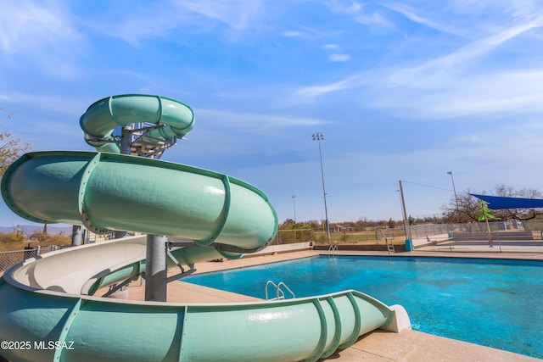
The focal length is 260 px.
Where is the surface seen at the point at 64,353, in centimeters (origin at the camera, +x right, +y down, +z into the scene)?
(-179, 149, 224)

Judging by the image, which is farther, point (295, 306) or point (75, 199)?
point (295, 306)

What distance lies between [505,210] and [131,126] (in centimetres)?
4593

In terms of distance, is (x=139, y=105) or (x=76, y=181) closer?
(x=76, y=181)

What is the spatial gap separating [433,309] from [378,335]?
551cm

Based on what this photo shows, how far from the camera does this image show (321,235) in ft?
87.6

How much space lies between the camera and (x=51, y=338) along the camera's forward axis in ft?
7.47

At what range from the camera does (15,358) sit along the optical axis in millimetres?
2391

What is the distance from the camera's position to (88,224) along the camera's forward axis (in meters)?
2.54

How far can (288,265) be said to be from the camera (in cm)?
1708

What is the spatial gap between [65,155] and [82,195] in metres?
0.55

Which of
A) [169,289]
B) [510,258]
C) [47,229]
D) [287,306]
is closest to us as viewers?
[287,306]

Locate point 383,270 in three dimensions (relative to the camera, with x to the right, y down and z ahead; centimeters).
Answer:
(631, 509, 1465)

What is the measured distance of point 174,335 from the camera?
2.44 metres

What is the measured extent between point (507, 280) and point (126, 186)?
15.0 metres

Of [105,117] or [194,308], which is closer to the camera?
[194,308]

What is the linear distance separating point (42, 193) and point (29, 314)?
1.13m

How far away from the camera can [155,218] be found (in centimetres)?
258

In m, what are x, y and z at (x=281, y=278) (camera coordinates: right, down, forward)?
(0.52, 5.18, 13.76)

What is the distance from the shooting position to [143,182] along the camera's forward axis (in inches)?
101

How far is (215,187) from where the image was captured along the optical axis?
296cm

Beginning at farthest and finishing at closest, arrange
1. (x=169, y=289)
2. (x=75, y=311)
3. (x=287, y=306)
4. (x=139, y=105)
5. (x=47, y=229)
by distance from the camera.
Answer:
1. (x=47, y=229)
2. (x=169, y=289)
3. (x=139, y=105)
4. (x=287, y=306)
5. (x=75, y=311)

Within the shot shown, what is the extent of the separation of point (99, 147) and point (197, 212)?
5.51 meters
